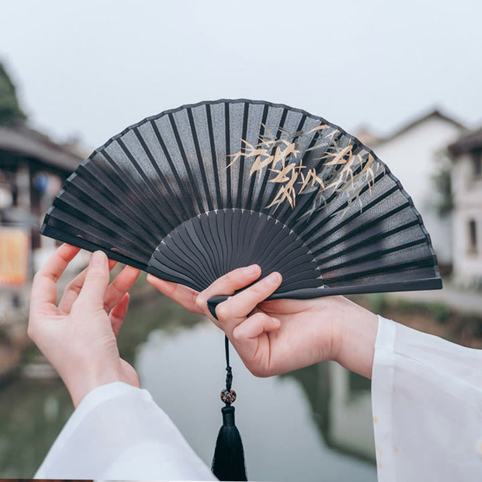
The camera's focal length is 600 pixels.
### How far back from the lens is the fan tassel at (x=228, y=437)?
551 mm from the camera.

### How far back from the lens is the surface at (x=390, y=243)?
508 mm from the camera.

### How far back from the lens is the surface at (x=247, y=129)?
523 mm from the camera.

